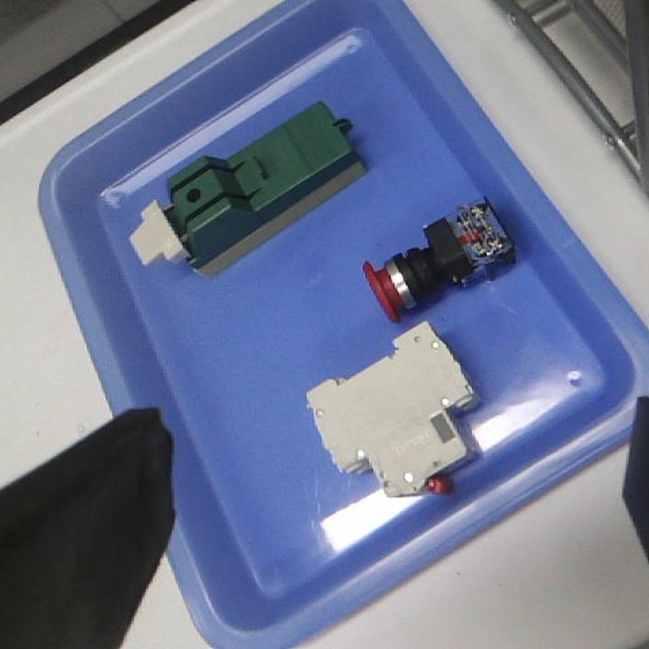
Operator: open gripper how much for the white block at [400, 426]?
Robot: 7.4 centimeters
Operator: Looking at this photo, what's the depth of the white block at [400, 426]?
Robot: 31.1 centimeters
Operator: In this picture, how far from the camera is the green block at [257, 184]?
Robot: 37.1 centimeters
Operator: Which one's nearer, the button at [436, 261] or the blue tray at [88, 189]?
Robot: the button
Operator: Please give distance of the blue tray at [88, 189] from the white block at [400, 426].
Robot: 26.0 centimeters
